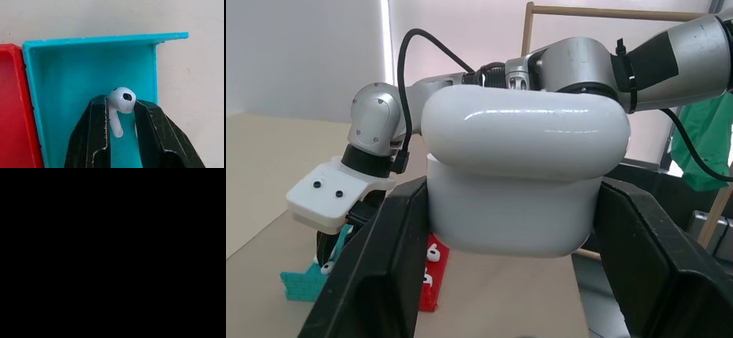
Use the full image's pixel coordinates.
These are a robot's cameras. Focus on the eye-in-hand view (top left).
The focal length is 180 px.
(1) Quick check: how far is the blue tray at pixel (79,97) from the spot at (157,137), in cm? Return JSON.
Solution: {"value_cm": 5.8}
(2) Taking depth into account, what's the distance between the spot at (200,124) and the spot at (183,1), in cm? Return JSON.
Solution: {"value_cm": 9.8}
(3) Work out whether the spot at (157,137) or the spot at (183,1) is the more distant one. Return JSON.
Solution: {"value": "spot at (183,1)"}
(4) Estimate the distance from the camera to the blue tray at pixel (79,97). [cm] Return JSON.
Solution: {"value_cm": 10.8}
(5) i need the depth for the spot at (200,124)
[cm] Return JSON.
Solution: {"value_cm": 14.8}
(6) how far away is the spot at (186,90) from the spot at (31,95)
[cm] Return JSON.
Solution: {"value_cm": 11.1}
(7) depth of the spot at (186,90)
[cm] Return JSON.
Solution: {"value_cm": 13.8}
(8) Please report the distance between the lens and the spot at (31,95). [cm] Return JSON.
Solution: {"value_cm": 8.0}
